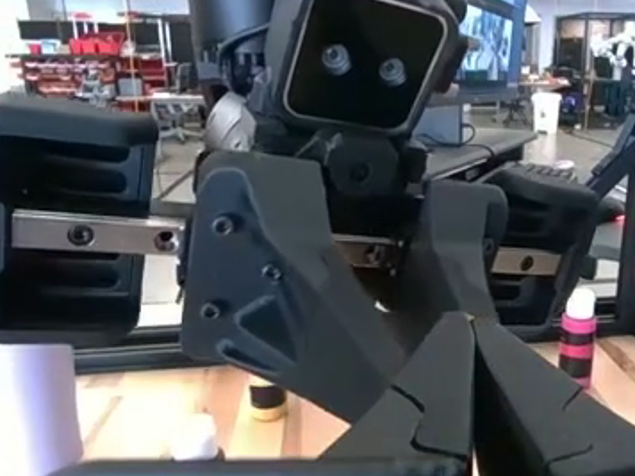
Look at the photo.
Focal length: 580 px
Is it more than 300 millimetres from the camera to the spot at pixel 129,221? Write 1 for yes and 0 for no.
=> 0
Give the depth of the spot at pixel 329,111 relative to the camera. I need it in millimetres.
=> Around 180 millimetres
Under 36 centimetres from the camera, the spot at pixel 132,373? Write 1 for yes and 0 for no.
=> 0
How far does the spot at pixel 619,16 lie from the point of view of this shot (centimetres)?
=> Around 418.3 centimetres
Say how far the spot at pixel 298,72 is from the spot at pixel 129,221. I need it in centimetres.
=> Around 6.3 centimetres
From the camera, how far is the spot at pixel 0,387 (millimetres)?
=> Around 469 millimetres
